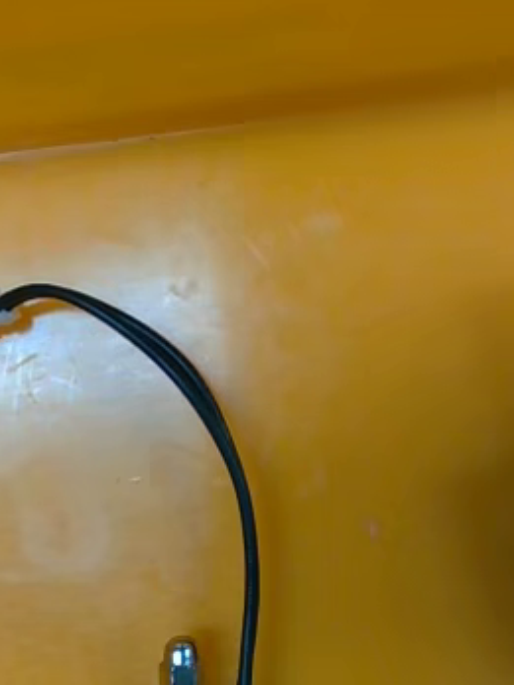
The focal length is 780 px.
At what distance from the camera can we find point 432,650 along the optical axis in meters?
0.104

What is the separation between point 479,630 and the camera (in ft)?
0.343

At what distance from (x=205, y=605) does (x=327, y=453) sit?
2.7 centimetres

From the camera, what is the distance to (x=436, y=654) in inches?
4.10

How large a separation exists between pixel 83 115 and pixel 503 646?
0.093m

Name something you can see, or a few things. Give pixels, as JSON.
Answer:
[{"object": "black cable", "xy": [253, 561]}]

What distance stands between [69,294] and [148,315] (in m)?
0.012

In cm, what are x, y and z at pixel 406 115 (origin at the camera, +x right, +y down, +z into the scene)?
(2.1, -3.2, 11.4)

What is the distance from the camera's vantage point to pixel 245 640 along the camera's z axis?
104 millimetres

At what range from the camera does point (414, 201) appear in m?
0.112

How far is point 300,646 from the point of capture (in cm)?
10.5

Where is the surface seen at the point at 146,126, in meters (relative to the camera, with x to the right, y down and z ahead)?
(-0.016, -0.031, 0.113)

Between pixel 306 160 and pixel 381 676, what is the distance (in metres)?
0.073

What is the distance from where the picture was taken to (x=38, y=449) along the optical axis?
0.110 m

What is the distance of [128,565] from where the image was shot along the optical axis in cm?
10.7
